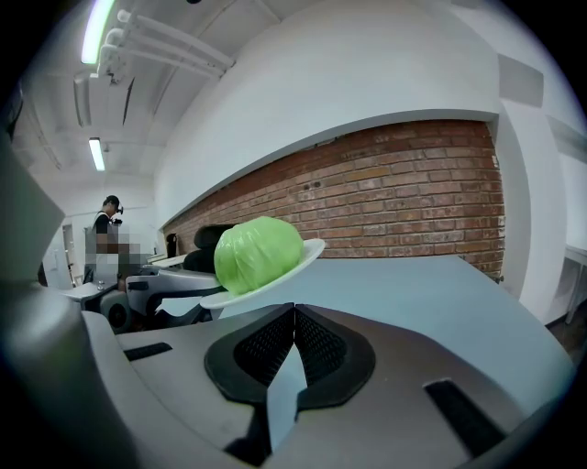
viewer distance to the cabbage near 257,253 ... 10.2 centimetres
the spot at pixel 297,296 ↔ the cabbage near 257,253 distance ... 38.7 centimetres
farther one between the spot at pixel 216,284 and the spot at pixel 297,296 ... The spot at pixel 297,296
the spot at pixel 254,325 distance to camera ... 7.1 centimetres
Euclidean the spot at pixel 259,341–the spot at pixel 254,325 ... 0.9 centimetres
